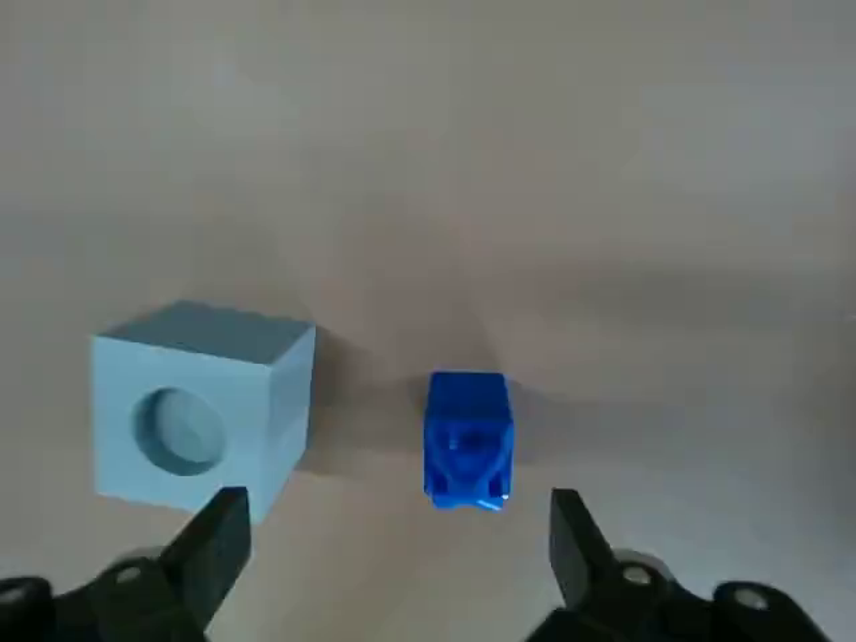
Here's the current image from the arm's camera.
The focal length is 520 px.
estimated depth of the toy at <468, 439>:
10.1in
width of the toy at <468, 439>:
1.8in
